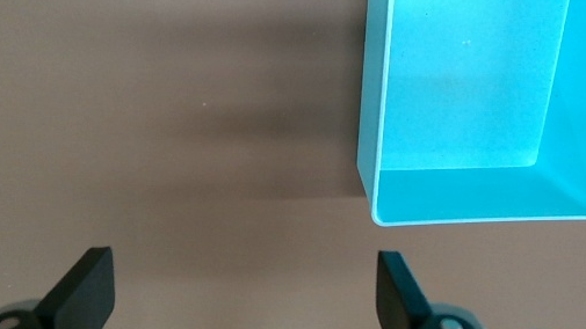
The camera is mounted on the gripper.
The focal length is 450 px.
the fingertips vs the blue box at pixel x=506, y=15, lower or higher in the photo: lower
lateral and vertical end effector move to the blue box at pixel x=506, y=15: 263mm right / 113mm up
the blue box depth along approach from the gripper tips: 337mm
